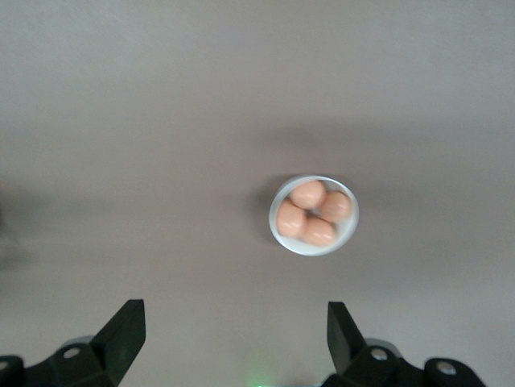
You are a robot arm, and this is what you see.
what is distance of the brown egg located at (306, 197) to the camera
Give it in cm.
41.7 centimeters

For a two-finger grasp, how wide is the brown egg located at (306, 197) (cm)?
4.7 centimeters

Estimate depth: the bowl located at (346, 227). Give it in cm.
45.6 centimeters

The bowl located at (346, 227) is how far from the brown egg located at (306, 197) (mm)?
87 millimeters

